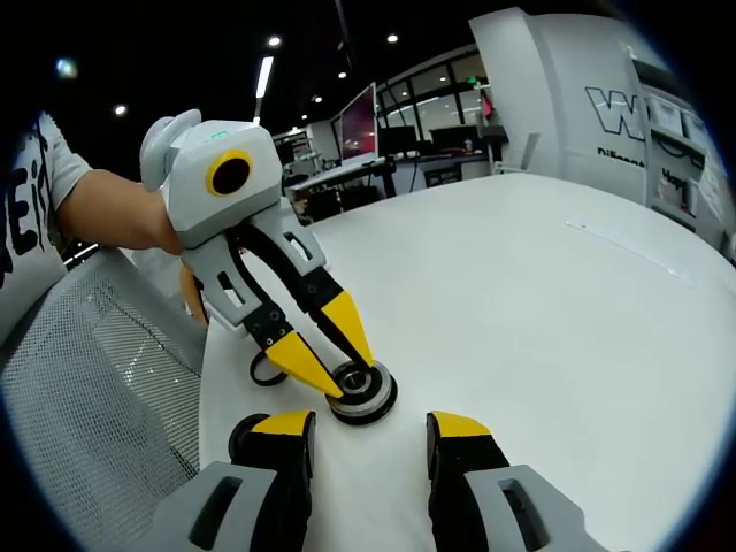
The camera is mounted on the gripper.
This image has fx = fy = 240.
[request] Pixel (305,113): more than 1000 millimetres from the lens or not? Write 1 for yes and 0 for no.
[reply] 1
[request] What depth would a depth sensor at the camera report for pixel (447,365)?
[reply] Estimated at 160 millimetres.
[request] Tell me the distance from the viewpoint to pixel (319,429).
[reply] Looks like 136 millimetres.
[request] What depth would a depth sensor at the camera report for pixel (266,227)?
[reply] It's about 139 millimetres away.
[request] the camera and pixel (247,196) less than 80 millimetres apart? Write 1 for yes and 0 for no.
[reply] 0
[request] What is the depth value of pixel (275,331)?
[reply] Around 126 millimetres.
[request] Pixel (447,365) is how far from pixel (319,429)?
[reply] They're about 98 millimetres apart.
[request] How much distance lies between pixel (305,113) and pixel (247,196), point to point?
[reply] Approximately 5097 millimetres.
